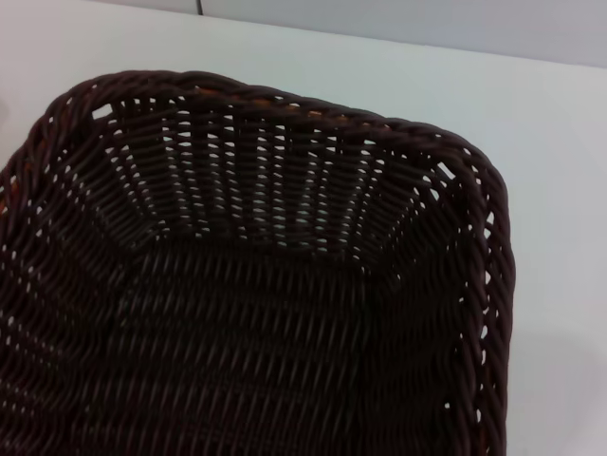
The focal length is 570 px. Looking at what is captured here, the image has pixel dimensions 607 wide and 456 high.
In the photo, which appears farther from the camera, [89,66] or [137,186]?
[89,66]

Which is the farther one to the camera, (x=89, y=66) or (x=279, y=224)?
(x=89, y=66)

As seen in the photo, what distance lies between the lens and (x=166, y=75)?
0.831 feet

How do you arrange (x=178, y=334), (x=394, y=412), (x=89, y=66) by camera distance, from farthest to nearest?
(x=89, y=66)
(x=178, y=334)
(x=394, y=412)

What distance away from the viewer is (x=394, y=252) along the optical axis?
0.299 metres

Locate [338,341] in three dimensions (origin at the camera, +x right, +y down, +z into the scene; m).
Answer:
(0.015, 0.060, 0.309)

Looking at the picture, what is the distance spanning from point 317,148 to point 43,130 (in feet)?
0.383

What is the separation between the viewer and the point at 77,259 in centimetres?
28.4

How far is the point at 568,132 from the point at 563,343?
0.155 metres

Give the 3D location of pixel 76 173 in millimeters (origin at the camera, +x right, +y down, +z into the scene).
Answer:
(-106, -25, 263)

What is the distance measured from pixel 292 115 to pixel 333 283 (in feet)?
0.369

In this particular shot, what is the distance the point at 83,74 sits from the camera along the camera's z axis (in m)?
0.421

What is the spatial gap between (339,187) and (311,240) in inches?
2.01

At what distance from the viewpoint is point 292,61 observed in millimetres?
430

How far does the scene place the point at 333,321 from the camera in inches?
12.39

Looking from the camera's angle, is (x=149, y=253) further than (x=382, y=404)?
Yes

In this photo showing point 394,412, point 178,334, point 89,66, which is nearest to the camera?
point 394,412

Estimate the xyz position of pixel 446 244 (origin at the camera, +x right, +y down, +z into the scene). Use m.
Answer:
(0.059, 0.007, 0.249)

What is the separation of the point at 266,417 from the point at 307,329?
1.98 inches

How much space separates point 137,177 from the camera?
0.294 m

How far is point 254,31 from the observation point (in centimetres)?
44.4

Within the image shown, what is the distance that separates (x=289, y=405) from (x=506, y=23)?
0.300m

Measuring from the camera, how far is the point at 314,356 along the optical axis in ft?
0.999
